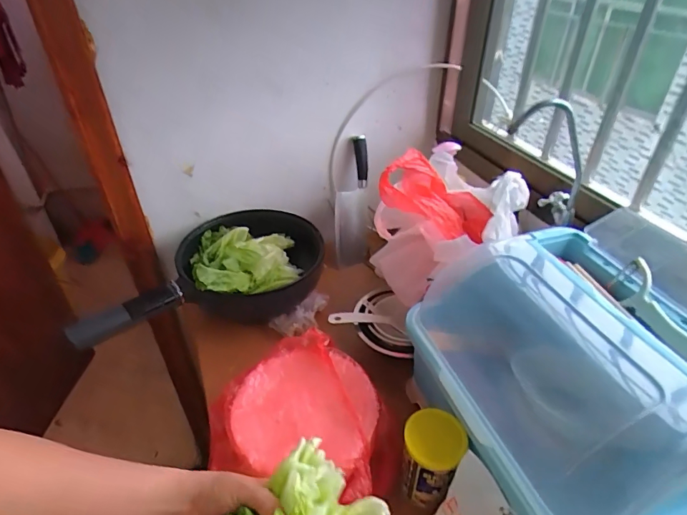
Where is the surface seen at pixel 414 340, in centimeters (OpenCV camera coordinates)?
(10.0, 11.6, 60.5)

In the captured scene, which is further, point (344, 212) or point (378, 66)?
point (344, 212)

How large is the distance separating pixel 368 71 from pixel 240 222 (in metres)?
0.433

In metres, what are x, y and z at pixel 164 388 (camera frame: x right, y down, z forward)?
(-0.710, 0.517, 1.709)

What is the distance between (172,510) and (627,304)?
527mm

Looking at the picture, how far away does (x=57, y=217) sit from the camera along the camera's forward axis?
2.415 m

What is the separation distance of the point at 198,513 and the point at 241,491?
0.146 feet

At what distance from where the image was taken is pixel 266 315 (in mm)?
797

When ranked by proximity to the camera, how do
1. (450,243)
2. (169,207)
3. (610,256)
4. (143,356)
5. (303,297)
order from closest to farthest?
(610,256) < (450,243) < (303,297) < (169,207) < (143,356)

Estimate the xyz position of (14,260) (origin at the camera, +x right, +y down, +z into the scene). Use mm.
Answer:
(-929, 7, 1219)

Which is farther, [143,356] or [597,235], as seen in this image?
[143,356]

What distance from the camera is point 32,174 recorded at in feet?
6.567

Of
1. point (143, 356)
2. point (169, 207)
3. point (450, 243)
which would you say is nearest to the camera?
point (450, 243)

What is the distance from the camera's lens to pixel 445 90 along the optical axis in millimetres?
1010

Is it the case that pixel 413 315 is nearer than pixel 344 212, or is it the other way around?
pixel 413 315

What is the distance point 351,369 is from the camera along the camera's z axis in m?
0.649

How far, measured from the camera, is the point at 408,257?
73.9 cm

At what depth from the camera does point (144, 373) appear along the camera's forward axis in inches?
67.33

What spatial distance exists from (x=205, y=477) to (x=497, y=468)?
0.297 metres

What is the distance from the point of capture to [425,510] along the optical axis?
56.0 cm

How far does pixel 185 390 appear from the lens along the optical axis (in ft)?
3.675

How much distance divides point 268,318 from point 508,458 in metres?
0.478

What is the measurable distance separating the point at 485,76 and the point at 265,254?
1.989ft
